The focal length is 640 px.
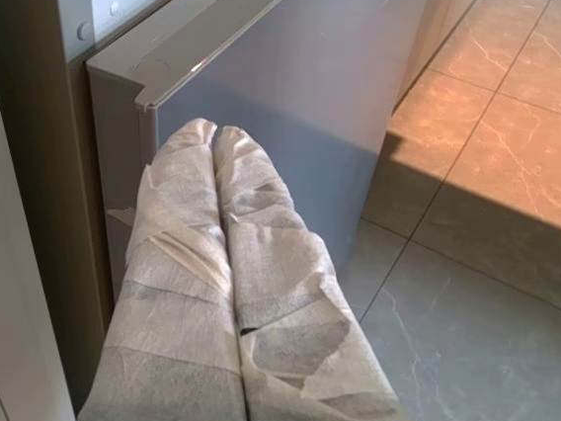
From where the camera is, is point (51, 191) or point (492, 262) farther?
point (492, 262)

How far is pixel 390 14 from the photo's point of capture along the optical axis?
2.398 feet

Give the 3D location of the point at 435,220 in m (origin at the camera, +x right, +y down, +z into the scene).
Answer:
(0.298, 0.018, 1.399)

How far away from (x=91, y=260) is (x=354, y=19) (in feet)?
1.074

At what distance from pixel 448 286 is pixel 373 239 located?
15.9 cm

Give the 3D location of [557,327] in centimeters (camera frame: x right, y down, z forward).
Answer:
(47.1, 20.3, 126.3)

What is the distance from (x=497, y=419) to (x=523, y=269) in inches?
12.93

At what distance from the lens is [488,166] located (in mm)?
1523

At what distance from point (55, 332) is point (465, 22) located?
163.6 centimetres

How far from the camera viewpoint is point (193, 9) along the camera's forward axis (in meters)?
0.407

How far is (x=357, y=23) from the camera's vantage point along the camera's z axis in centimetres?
62.3

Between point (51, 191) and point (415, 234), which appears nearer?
point (51, 191)

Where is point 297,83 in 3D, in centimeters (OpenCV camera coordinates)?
(1.0, -10.4, 53.7)

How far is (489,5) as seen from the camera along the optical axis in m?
1.983

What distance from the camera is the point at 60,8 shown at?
32.5 cm

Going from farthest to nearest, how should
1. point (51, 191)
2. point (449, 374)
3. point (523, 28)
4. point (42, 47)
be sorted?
point (523, 28) → point (449, 374) → point (51, 191) → point (42, 47)

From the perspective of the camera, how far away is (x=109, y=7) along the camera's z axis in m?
0.366

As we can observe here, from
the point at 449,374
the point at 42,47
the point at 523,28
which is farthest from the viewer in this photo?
the point at 523,28

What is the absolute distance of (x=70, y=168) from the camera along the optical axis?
40.7 cm

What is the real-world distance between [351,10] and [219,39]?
240 millimetres

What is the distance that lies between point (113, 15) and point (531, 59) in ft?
5.393

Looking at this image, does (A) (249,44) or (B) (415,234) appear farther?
(B) (415,234)

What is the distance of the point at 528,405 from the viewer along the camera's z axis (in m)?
1.154
